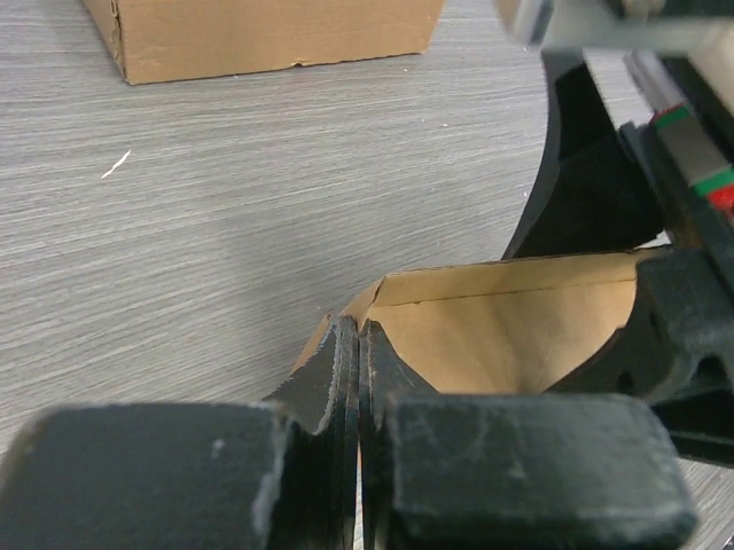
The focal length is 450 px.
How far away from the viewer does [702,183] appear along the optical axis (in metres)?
0.10

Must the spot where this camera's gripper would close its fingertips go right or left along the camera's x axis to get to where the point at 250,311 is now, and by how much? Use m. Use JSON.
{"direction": "left", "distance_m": 0.064}

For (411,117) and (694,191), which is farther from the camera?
(411,117)

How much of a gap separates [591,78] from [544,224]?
0.06 metres

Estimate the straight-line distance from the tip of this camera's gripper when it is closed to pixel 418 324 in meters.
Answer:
0.03

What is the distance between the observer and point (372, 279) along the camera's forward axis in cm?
29.5

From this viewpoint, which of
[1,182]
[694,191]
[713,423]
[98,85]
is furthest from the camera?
[98,85]

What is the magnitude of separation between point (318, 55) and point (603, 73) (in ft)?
1.22

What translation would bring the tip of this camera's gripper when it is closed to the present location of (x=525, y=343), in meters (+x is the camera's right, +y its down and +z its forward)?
(0.069, 0.009, 0.038)

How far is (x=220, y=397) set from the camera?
23.2cm

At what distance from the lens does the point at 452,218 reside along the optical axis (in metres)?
0.34

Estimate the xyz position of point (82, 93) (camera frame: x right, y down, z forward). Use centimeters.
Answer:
(-17.7, -11.4, 27.6)

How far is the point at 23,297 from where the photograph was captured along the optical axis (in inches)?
8.59

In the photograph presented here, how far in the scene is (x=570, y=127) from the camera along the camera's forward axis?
15.1cm

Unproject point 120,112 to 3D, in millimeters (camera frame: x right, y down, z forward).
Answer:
(-155, -104, 280)

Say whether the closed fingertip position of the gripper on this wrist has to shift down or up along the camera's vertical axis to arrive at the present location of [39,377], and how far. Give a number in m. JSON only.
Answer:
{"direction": "down", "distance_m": 0.028}

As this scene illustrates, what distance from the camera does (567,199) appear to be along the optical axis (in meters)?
0.17

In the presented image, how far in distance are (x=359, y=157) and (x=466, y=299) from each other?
185mm

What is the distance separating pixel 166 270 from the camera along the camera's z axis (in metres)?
0.25

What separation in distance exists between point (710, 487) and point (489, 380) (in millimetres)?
270

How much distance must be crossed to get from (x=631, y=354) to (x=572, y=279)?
95 mm

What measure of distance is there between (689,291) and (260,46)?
1.027ft

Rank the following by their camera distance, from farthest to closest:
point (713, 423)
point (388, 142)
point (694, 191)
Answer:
point (388, 142) → point (713, 423) → point (694, 191)

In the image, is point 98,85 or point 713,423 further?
point 98,85

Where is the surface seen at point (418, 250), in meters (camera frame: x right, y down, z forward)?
(0.035, -0.019, 0.318)

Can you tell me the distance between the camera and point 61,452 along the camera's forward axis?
3.2 cm

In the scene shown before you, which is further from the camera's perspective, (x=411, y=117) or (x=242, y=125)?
(x=411, y=117)
